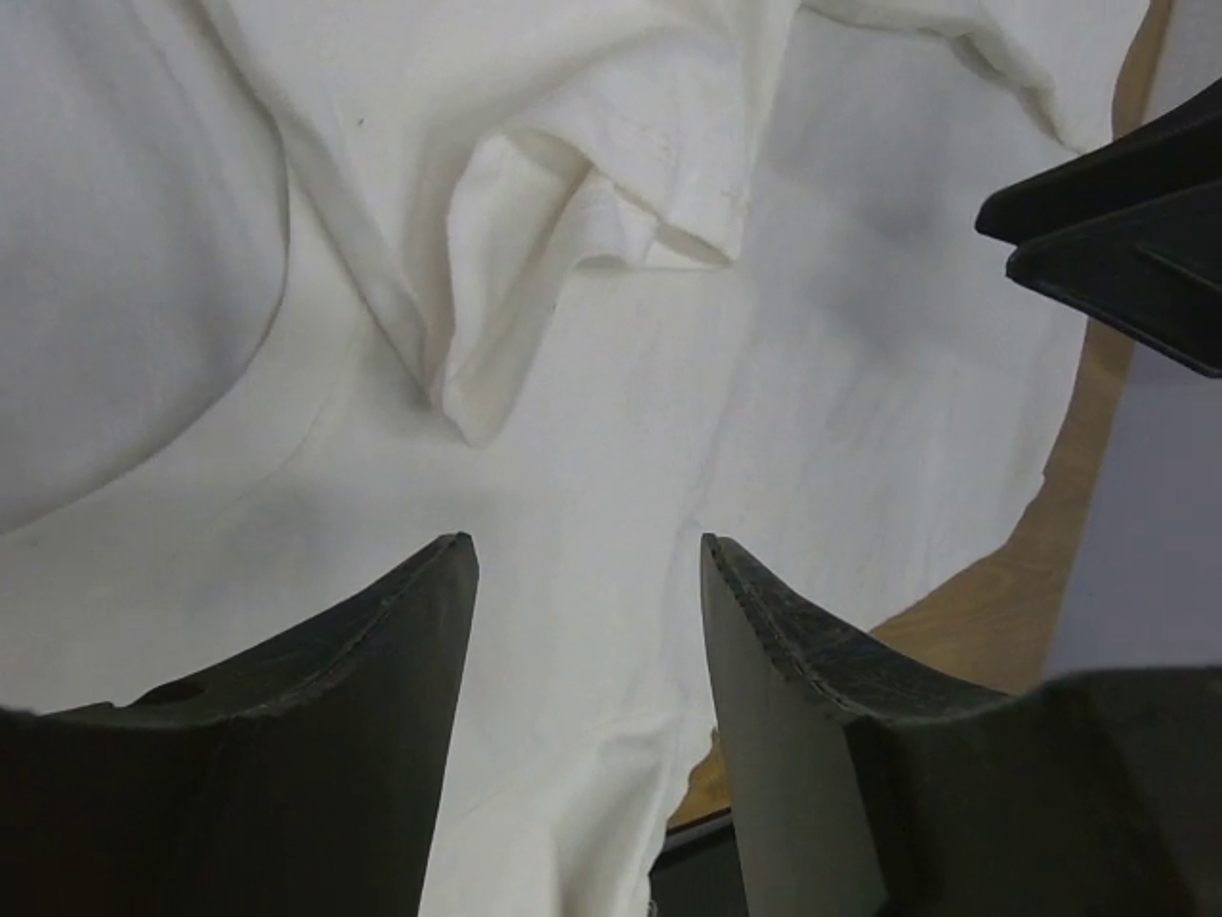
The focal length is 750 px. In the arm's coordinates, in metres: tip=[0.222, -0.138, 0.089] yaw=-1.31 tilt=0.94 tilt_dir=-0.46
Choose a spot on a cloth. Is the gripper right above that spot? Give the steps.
Cloth: pixel (842, 402)
Spot straight below the gripper: (411, 482)
Error right in the picture ≈ 0.225 m
Error up in the picture ≈ -0.002 m
Picture right, in the arm's axes = (cos(yaw), sin(yaw)) = (cos(-1.31), sin(-1.31)) = (0.258, -0.966)
Picture up, in the arm's axes = (-sin(yaw), cos(yaw)) = (0.966, 0.258)
Move = error right × picture right + error up × picture up = 0.225 × (0.258, -0.966) + (-0.002) × (0.966, 0.258) = (0.056, -0.218) m
New position = tip + move = (0.222, -0.138) + (0.056, -0.218) = (0.278, -0.356) m
Distance to move = √(0.056² + (-0.218)²) = 0.225 m
Lined up (within 0.02 m)? 0.225 ≥ 0.02, so no
